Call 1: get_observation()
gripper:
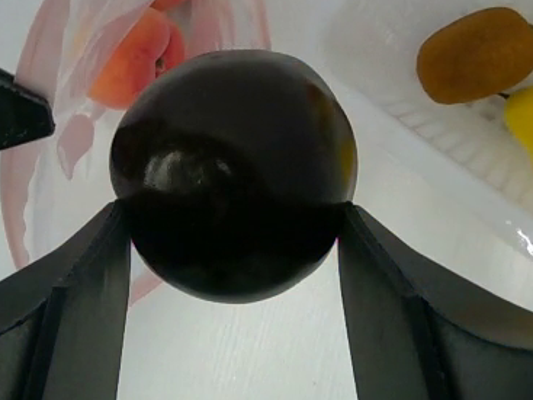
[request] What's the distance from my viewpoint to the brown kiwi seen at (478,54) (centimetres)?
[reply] 31.9
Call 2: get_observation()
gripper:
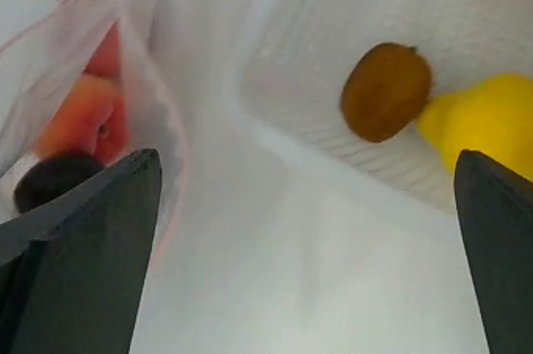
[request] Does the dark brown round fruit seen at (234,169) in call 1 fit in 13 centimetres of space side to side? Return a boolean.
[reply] true
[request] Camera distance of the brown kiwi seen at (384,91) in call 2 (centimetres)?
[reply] 39.6
